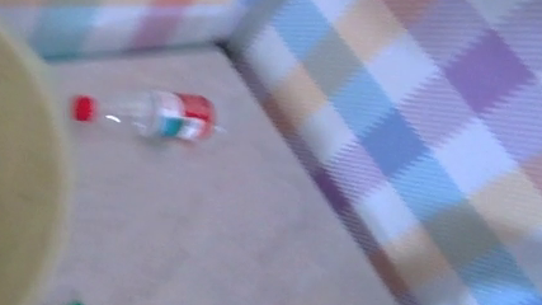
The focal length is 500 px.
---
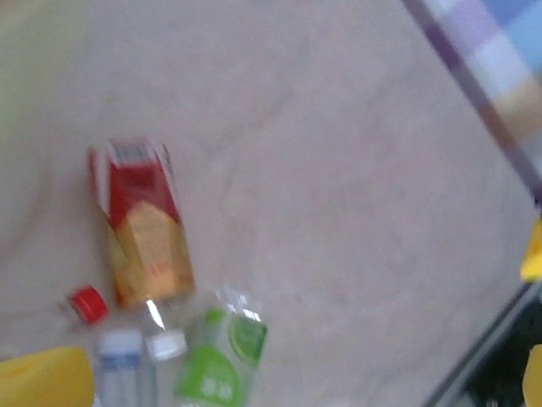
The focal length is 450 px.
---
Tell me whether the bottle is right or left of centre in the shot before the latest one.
left
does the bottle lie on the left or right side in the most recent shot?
left
